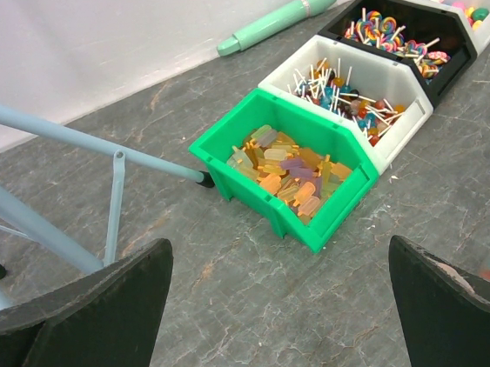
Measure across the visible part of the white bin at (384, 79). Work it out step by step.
True size ≈ 18.6 cm
Edge pixels: (297, 51), (413, 134)
Size in the image = √((413 - 297)² + (134 - 51)²) = 143 px
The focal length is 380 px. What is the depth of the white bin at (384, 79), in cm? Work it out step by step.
Depth = focal length × true size / size in the image = 380 × 18.6 / 143 = 49.4 cm
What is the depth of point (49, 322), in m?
0.07
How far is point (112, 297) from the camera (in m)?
0.10
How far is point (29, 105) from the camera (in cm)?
60.3
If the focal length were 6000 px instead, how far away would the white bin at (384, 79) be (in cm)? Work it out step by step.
Depth = focal length × true size / size in the image = 6000 × 18.6 / 143 = 780.4 cm
